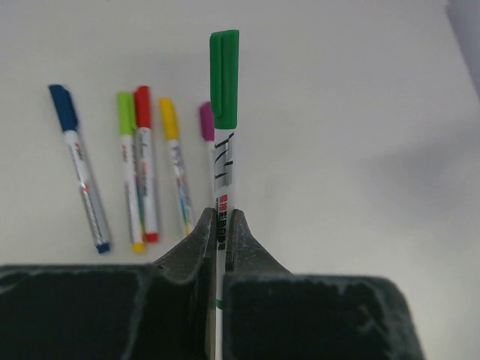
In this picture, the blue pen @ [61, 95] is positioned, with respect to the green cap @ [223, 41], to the left.
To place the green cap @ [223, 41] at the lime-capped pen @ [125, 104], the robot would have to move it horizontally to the left in the image.
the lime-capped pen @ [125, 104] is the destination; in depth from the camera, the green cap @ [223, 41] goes farther
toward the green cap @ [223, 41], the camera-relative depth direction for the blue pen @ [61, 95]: closer
